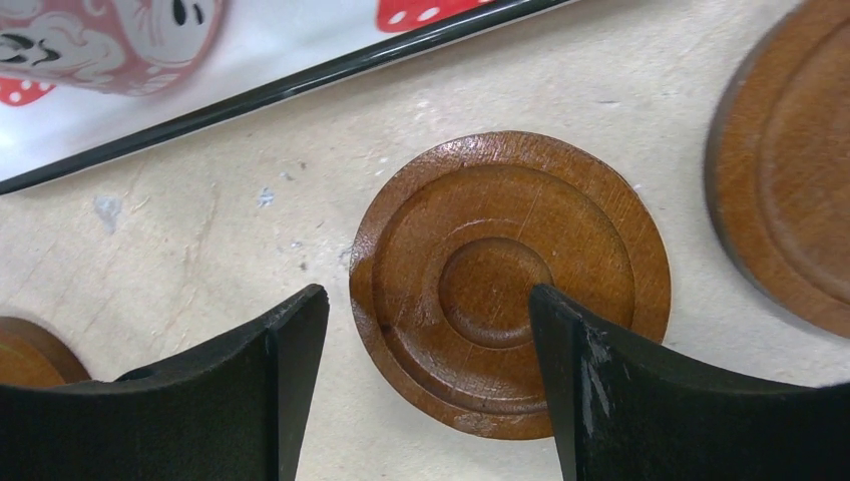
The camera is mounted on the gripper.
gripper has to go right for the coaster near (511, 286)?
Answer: yes
